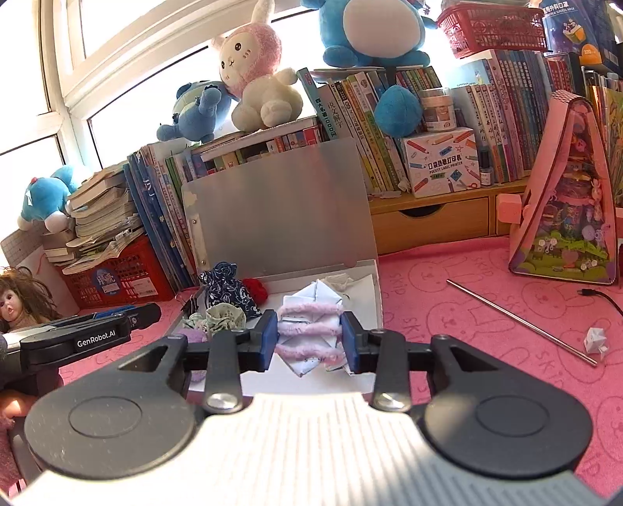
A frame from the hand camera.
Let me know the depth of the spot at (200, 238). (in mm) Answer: 492 millimeters.
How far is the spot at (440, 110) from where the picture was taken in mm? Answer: 377 millimeters.
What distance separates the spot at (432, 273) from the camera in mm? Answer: 404 millimeters.
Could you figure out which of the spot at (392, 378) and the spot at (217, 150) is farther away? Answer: The spot at (217, 150).
